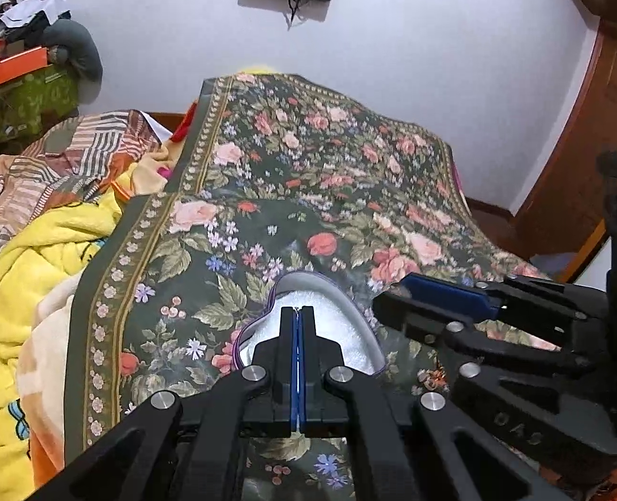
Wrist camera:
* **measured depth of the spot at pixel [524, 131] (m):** 1.494
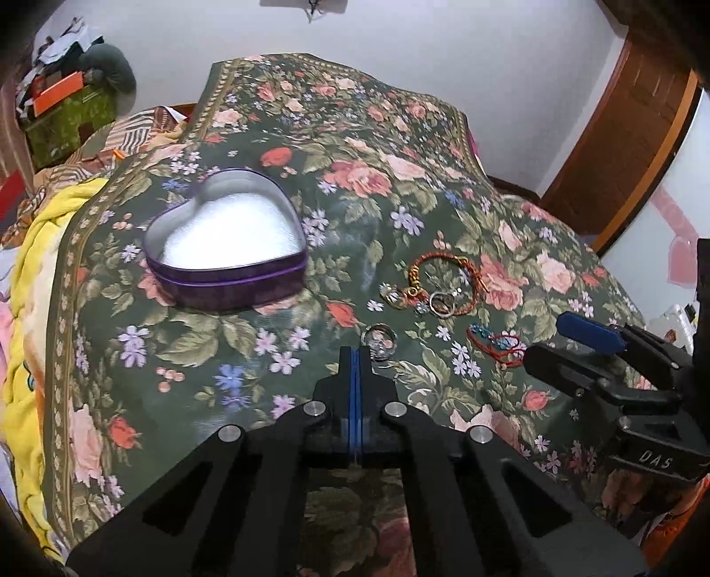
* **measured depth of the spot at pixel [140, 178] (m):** 0.174
